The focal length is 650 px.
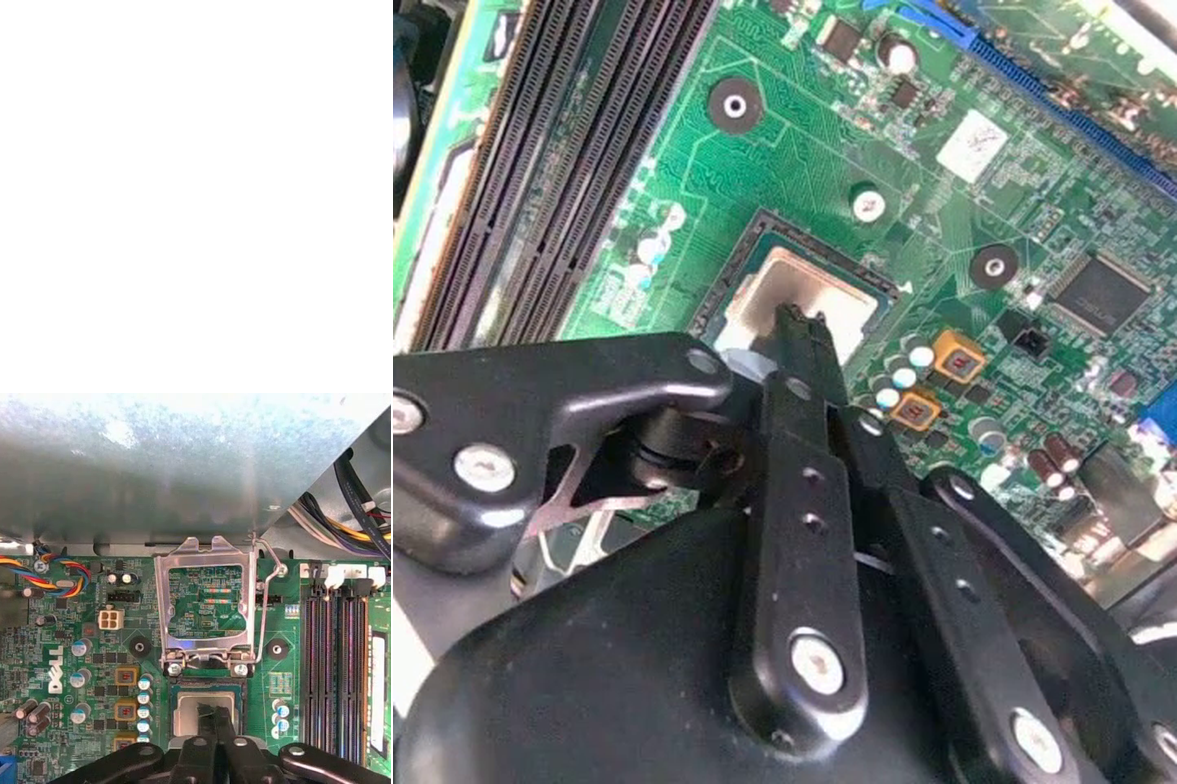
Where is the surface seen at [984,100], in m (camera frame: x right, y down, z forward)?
(0.044, -0.065, 0.146)

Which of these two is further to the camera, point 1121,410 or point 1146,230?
point 1121,410

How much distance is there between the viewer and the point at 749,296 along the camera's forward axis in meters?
0.16

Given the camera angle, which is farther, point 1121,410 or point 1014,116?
point 1121,410

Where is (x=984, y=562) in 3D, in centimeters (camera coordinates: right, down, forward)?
(3.3, 2.9, 11.1)

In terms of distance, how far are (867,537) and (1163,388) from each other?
13.2 cm

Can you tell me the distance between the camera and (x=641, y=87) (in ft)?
0.44

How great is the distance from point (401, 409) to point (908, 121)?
4.82 inches

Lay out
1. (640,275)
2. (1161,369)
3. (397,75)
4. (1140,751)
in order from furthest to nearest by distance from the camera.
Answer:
1. (1161,369)
2. (640,275)
3. (397,75)
4. (1140,751)

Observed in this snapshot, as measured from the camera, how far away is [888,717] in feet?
0.23

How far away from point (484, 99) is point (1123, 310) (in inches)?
6.34

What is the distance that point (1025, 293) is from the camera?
0.17 meters

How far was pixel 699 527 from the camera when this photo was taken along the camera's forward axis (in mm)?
82

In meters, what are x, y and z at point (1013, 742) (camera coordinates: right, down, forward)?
(0.023, 0.035, 0.066)

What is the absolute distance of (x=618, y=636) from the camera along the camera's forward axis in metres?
0.06

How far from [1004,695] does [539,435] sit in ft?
0.20

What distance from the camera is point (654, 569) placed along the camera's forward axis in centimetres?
7.3

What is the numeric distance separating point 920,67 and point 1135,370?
105mm

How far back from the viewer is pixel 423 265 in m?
0.14

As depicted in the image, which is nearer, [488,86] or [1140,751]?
[1140,751]

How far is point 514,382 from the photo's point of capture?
0.273 ft

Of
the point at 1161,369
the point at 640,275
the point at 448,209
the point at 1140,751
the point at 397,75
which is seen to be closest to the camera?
the point at 1140,751

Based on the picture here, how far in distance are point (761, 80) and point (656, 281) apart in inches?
2.14
